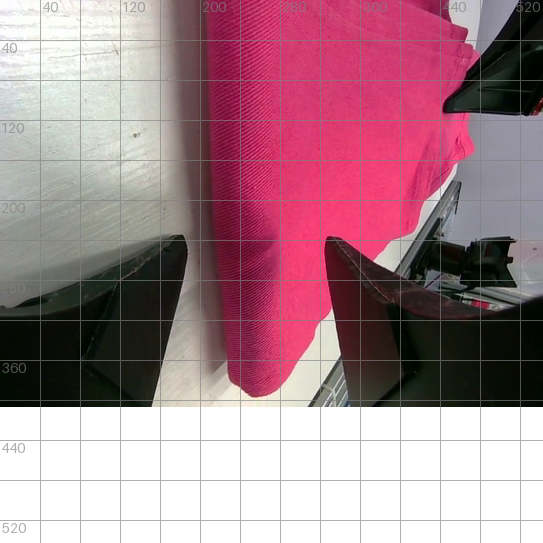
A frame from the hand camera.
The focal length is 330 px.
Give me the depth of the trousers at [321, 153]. Its depth is about 20.1 centimetres.
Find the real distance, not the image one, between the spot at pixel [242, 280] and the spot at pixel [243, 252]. I'd say 1.5 centimetres.
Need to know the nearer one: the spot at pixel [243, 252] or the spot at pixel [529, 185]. The spot at pixel [243, 252] is the nearer one.
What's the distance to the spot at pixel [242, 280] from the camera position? About 15.5 centimetres.
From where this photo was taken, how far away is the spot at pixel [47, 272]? 11.0 centimetres.
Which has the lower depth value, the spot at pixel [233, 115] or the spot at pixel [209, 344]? The spot at pixel [233, 115] is closer to the camera.
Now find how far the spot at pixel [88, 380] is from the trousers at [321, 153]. Straight line: 16.4 centimetres.
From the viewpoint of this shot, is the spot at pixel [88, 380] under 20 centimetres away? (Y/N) Y.
